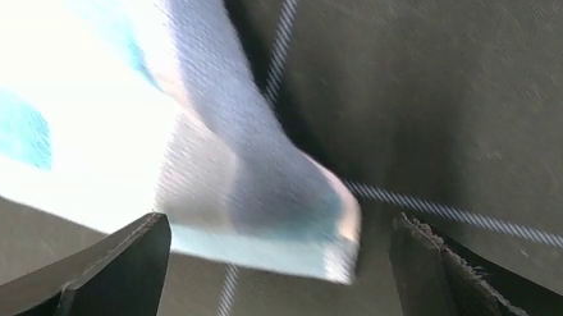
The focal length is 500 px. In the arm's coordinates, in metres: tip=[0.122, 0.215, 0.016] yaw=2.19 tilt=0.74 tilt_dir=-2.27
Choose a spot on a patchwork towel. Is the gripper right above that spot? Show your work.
Patchwork towel: pixel (63, 69)
Spot straight below the gripper: (279, 231)
Error right in the image ≈ -0.069 m
Error up in the image ≈ 0.048 m
Image right, in the arm's axes = (cos(yaw), sin(yaw)) = (cos(2.19), sin(2.19)) = (-0.580, 0.814)
Image up, in the arm's axes = (-sin(yaw), cos(yaw)) = (-0.814, -0.580)
Move = error right × image right + error up × image up = -0.069 × (-0.580, 0.814) + 0.048 × (-0.814, -0.580) = (0.001, -0.084) m
Goal = tip + move = (0.122, 0.215) + (0.001, -0.084) = (0.123, 0.131) m
Length of the move = √(0.001² + (-0.084)²) = 0.084 m
Lined up (within 0.02 m)? 0.084 ≥ 0.02, so no
